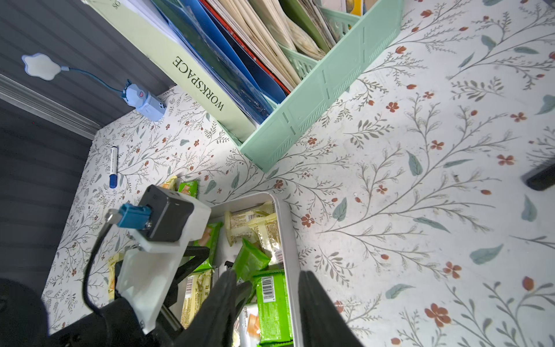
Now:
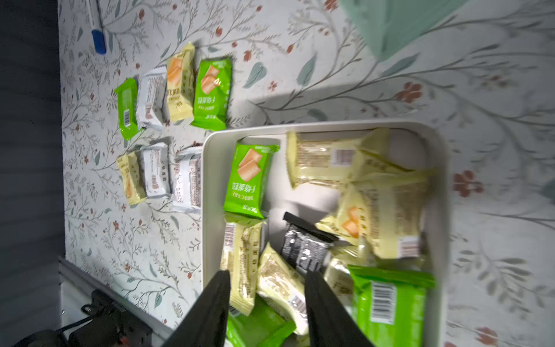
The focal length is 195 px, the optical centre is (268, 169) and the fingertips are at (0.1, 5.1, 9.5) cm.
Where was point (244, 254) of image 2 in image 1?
[198, 293]
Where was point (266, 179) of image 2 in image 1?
[216, 245]
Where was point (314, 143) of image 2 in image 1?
[237, 214]
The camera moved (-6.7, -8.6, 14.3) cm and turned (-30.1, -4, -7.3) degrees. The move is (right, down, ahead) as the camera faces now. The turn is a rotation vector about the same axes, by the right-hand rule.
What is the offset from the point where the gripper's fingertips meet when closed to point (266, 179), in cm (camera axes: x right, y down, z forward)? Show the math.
In image 1: (216, 245)
Lens distortion: small, but non-square pixels can throw off triangulation
Depth by eye ≈ 20.6 cm
Right of the camera = (x - centre x) * depth / focal length = (266 - 268) * 20.6 / 195 = -0.2 cm
Down from the camera = (y - centre y) * depth / focal length = (179 - 169) * 20.6 / 195 = 1.1 cm
From the fingertips = (right, down, depth) - fingertips = (-0.2, 1.1, 20.6) - (0.1, 5.1, 9.5) = (-0.3, -4.0, 11.1) cm
Would the fingertips close on that exact spot? no
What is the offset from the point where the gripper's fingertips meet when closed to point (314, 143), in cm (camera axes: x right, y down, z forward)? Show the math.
In image 1: (237, 214)
Lens distortion: small
Corrected for the turn = (237, 214) rotated by (30.1, 4, 7.3) degrees = (252, 106)
Parallax in x = 252 - 314 = -62 px
Pixels from centre = 252 - 268 = -16 px
Depth = (focal length * move right - pixels from centre * move ahead) / parallax = (195 * (-6.7) - (-16) * 14.3) / (-62) = (-1306.5 - (-228.8)) / (-62) = -1077.7 / (-62) = 17.4 cm
Right of the camera = (x - centre x) * depth / focal length = (314 - 268) * 17.4 / 195 = 4.1 cm
Down from the camera = (y - centre y) * depth / focal length = (143 - 169) * 17.4 / 195 = -2.3 cm
From the fingertips = (right, down, depth) - fingertips = (4.1, -2.3, 17.4) - (0.1, 5.1, 9.5) = (4.0, -7.4, 7.9) cm
Would the fingertips close on that exact spot? no
